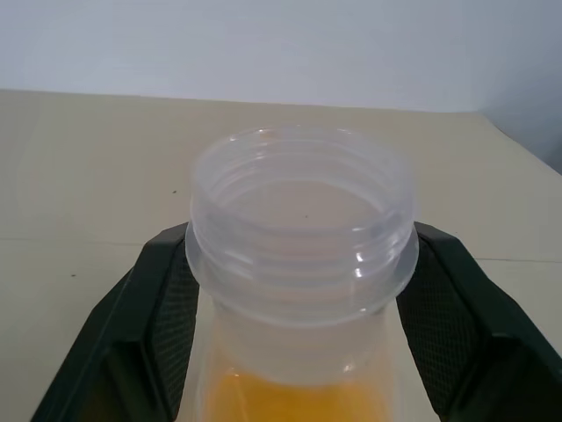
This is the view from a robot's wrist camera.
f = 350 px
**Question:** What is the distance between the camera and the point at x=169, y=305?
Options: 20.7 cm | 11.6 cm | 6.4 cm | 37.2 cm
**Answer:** 6.4 cm

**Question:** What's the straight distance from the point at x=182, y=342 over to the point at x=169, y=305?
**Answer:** 1.1 cm.

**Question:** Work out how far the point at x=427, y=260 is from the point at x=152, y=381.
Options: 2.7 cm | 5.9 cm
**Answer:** 5.9 cm

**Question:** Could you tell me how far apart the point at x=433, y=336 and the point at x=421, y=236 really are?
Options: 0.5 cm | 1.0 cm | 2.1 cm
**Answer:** 2.1 cm

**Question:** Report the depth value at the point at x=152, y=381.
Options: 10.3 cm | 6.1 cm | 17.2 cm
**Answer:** 6.1 cm

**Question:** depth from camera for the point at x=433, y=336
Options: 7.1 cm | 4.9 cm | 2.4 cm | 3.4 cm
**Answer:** 7.1 cm

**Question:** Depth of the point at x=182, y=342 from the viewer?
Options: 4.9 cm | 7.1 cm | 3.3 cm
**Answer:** 7.1 cm

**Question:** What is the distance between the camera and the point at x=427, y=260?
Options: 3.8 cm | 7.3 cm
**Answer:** 7.3 cm

